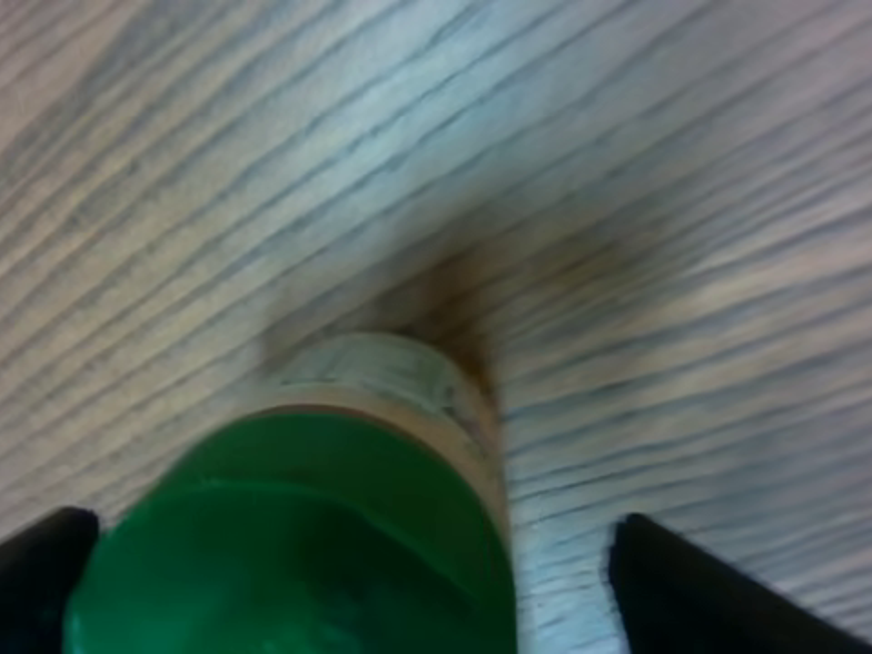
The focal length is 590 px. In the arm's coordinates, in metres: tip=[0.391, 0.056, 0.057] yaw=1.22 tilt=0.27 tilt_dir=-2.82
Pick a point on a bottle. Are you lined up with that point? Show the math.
Bottle: at (313, 542)
Where the gripper would land: (400, 406)
Offset right in the image ≈ -0.001 m
Offset up in the image ≈ 0.014 m, ignoring height (the point only appears below the landing spot because of the viewpoint)
Image right, in the arm's axes = (cos(yaw), sin(yaw)) = (cos(1.22), sin(1.22)) = (0.344, 0.939)
Image up, in the arm's axes = (-sin(yaw), cos(yaw)) = (-0.939, 0.344)
Move = offset right × image right + offset up × image up = -0.001 × (0.344, 0.939) + 0.014 × (-0.939, 0.344) = (-0.013, 0.004) m
Target = tip + move = (0.391, 0.056) + (-0.013, 0.004) = (0.378, 0.060) m
Distance to move = √((-0.013)² + 0.004²) = 0.014 m
Lined up (within 0.02 m)? 0.014 < 0.02, so yes
